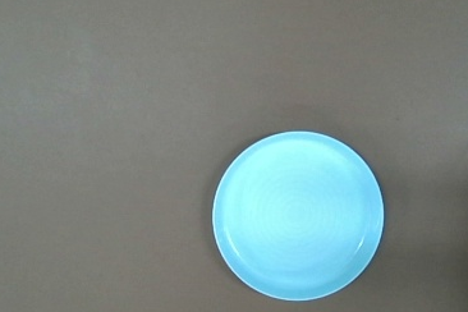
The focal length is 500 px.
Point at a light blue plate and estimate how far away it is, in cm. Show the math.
Location: (299, 202)
Edge pixels: (212, 216), (382, 216)
Size in the image = 382 − 212 = 170 px
Actual size ≈ 18.7 cm
Distance = focal length × actual size / size in the image = 500 × 18.7 / 170 = 55.0 cm
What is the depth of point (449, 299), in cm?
56.8
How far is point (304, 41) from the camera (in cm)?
54.4
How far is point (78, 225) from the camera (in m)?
0.556
